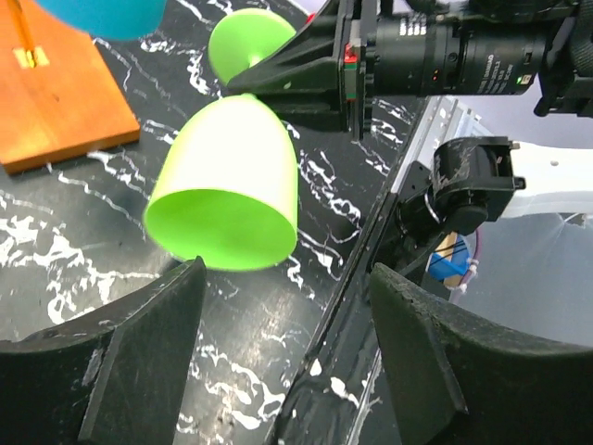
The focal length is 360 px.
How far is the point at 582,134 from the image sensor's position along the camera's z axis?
1.872 ft

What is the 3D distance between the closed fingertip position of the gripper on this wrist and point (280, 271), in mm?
234

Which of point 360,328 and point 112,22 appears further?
point 360,328

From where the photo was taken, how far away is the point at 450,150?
14.65 inches

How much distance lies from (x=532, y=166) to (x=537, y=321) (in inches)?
10.65

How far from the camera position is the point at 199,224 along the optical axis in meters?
0.20

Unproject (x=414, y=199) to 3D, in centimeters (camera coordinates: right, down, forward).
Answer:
(15.0, -3.0, 43.5)

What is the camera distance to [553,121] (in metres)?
0.58

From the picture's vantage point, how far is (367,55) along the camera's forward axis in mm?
228

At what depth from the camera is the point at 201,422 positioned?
0.30m

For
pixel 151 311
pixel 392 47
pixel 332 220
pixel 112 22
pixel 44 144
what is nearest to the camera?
pixel 151 311

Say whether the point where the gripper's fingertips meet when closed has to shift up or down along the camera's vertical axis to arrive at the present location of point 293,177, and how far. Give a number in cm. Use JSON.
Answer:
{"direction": "up", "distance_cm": 4.5}

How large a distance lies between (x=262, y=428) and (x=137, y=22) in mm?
324

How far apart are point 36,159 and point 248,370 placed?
0.27 metres

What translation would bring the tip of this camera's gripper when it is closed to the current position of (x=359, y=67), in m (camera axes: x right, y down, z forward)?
(0.045, -0.118, 0.078)

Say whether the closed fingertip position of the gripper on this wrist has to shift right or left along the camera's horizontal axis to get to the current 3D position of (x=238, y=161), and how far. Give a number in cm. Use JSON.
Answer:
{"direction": "left", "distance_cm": 2.3}

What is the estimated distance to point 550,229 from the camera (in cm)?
59.4

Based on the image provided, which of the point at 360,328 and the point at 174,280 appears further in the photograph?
the point at 360,328

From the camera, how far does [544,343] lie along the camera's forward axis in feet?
0.23

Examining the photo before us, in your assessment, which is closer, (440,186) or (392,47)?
(392,47)

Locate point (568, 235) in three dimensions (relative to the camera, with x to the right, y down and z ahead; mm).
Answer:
(471, 19, 606)

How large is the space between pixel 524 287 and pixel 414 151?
0.25 meters

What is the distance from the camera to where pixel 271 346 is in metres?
0.35

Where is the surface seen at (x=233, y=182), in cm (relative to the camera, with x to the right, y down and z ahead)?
(-2.6, -2.0, 16.8)

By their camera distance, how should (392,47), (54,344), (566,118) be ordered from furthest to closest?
(566,118) > (392,47) > (54,344)

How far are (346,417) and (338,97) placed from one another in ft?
0.96

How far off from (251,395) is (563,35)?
1.163 ft
